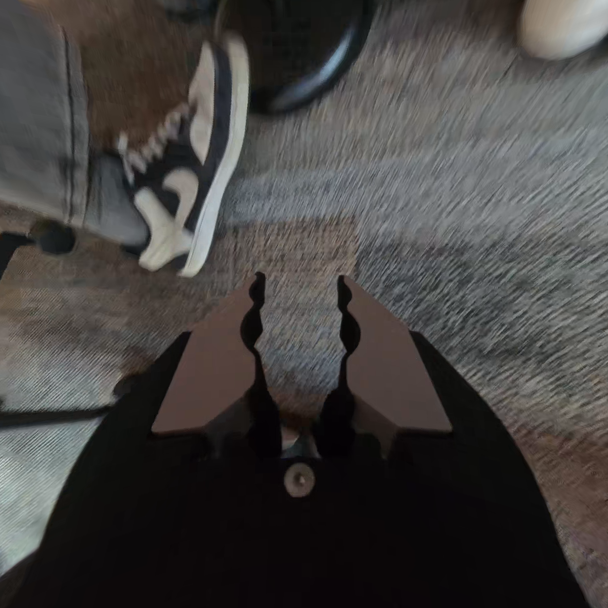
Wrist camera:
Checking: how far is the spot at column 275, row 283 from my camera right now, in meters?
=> 0.39
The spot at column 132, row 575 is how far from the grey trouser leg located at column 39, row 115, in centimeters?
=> 48
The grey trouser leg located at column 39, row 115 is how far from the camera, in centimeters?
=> 31
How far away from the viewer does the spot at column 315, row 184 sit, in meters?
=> 0.37
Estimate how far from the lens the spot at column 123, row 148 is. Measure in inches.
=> 19
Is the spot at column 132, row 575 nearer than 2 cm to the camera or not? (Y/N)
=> N
